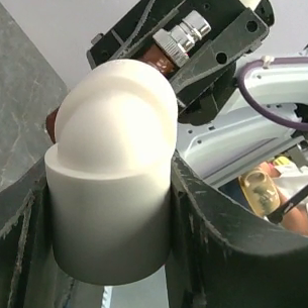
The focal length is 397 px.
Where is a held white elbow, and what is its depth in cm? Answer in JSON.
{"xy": [111, 165], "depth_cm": 9.5}
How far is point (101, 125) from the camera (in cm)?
9.7
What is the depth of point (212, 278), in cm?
6.2
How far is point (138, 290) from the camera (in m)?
0.57
